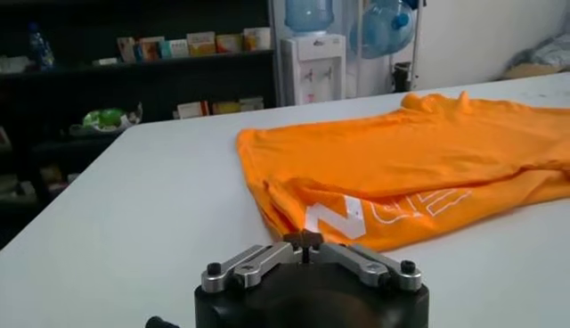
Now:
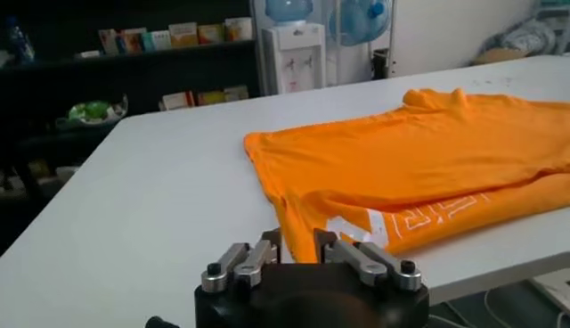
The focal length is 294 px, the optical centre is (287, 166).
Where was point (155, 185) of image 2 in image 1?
[155, 206]
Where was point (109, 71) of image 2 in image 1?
[126, 79]
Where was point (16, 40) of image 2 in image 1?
[36, 46]
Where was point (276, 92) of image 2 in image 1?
[293, 103]
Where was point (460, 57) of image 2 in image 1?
[485, 72]
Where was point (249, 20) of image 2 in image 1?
[268, 30]
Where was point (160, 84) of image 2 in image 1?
[175, 93]
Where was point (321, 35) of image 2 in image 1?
[341, 46]
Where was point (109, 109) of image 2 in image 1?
[122, 116]
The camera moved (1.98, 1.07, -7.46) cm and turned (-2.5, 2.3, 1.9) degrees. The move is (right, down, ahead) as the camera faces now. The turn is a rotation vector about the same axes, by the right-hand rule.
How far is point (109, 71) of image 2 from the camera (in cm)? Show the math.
Match in image 1: (126, 79)
Lens distortion: small
With the camera's turn undone = (126, 79) rotated by (2.5, -2.3, -1.9) degrees = (105, 68)
Shift in x = 105 − 109 = -4 px, too small to triangulate
Estimated depth ≈ 174.6 cm
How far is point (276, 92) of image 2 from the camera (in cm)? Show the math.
Match in image 1: (293, 103)
Lens distortion: small
With the camera's turn undone = (293, 103) rotated by (2.5, -2.3, -1.9) degrees = (279, 89)
Shift in x = 279 − 276 = 3 px, too small to triangulate
Estimated depth ≈ 170.1 cm
